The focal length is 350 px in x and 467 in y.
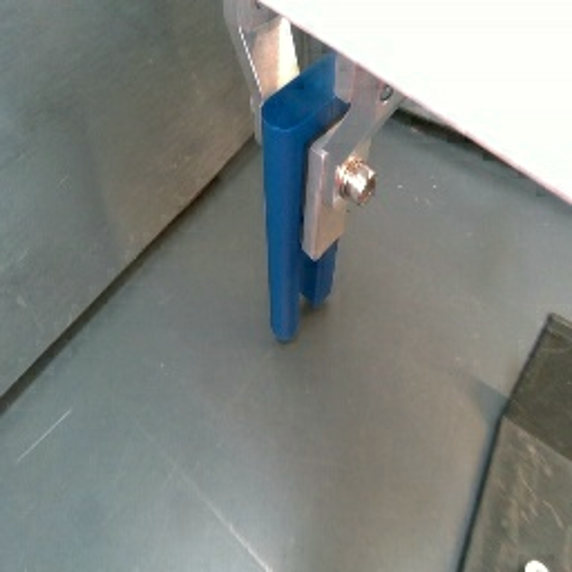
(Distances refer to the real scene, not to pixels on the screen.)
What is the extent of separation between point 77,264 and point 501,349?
238 mm

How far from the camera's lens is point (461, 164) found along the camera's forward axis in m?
0.255

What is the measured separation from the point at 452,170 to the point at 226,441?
0.209 meters

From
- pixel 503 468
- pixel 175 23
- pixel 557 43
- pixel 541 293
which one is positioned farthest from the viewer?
pixel 175 23

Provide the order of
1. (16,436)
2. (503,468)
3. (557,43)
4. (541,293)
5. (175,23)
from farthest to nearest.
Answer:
(175,23) > (541,293) > (16,436) > (503,468) > (557,43)

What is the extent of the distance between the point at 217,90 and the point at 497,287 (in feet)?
0.690

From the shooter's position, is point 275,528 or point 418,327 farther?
point 418,327

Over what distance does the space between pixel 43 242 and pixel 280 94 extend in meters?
0.151

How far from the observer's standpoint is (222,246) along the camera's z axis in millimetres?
230

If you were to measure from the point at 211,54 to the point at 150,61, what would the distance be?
4.6 centimetres

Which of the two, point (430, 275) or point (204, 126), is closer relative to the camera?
point (430, 275)

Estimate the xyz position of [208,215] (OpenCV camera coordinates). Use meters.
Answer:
(-0.049, -0.038, 0.244)

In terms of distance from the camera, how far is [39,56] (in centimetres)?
19.2

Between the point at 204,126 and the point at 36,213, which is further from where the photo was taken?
the point at 204,126

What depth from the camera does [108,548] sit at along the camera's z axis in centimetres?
15.2

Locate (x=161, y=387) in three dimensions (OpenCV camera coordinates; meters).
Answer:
(-0.063, 0.040, 0.186)

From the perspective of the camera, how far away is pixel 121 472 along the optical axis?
16.6 cm

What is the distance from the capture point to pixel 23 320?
185 mm

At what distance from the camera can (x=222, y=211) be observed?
0.808ft

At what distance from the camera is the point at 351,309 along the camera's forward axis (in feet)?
0.663

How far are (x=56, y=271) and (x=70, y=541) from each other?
105 mm

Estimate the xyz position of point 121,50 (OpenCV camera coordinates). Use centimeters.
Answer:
(-9.9, -11.2, 21.7)

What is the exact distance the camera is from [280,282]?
6.45 inches
